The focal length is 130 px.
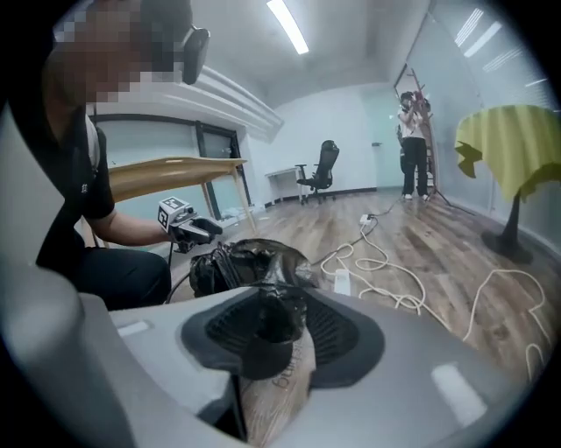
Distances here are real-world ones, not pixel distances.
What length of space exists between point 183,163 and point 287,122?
10.541 ft

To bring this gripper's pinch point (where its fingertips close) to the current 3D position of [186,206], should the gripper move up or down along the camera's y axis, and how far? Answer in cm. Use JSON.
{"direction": "up", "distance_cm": 10.1}

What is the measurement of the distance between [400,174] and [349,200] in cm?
164.2

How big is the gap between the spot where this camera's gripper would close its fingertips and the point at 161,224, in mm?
383

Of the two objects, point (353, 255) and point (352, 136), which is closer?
point (353, 255)

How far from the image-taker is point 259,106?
211.1 cm

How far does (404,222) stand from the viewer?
88.9 cm

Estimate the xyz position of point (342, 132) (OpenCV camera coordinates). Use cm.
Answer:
(139.2, -207.9, 251.3)

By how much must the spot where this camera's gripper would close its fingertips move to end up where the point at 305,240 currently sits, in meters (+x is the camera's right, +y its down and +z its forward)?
(0.189, 0.077, 0.880)

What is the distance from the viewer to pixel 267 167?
3.14 m

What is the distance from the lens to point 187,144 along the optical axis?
1651 mm

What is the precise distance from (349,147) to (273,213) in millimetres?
2329

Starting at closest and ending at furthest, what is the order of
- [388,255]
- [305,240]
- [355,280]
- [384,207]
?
[355,280], [388,255], [305,240], [384,207]

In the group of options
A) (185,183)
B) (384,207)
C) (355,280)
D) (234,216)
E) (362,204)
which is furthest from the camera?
(234,216)

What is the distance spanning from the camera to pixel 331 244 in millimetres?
839

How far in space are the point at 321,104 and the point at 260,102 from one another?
1.53m

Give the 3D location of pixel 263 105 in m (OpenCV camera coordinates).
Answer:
(-0.356, -2.327, 2.077)

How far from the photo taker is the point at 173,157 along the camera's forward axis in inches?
24.52

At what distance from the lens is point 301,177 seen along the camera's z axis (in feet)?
8.96

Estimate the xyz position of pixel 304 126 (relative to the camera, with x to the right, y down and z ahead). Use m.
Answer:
(0.570, -2.389, 2.800)

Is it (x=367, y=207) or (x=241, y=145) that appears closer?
(x=367, y=207)

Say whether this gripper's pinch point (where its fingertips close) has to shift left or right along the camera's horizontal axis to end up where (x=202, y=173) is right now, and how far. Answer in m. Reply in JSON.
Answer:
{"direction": "left", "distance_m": 0.697}

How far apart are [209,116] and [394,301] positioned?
293.8 centimetres

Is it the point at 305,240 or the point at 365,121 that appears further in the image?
the point at 365,121

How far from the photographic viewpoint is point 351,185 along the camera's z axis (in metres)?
2.85

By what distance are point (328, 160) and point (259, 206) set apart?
5.367 feet

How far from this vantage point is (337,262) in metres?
0.64
